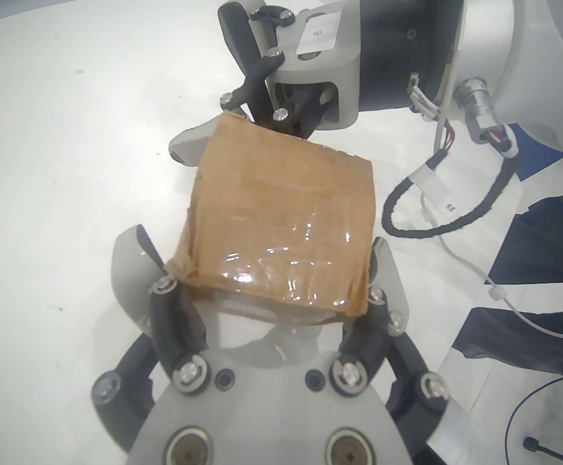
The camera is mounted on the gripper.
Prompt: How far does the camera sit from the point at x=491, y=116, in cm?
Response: 8.3 centimeters

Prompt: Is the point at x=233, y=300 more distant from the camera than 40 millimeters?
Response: Yes

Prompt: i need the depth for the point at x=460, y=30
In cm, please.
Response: 7.6 centimeters

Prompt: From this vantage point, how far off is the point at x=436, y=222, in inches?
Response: 9.0 inches

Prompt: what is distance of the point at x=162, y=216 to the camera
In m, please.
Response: 0.155 meters

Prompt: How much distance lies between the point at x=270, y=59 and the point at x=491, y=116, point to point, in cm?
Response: 10.2 centimeters

